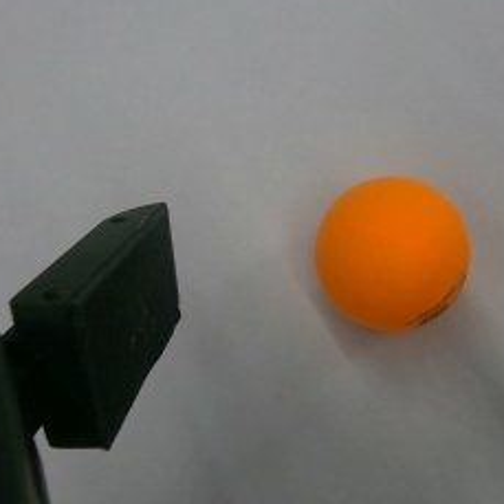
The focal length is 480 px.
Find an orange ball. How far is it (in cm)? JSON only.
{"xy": [392, 240], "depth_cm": 11.4}
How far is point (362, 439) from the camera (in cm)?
13.8
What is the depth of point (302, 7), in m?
0.169
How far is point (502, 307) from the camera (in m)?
0.143
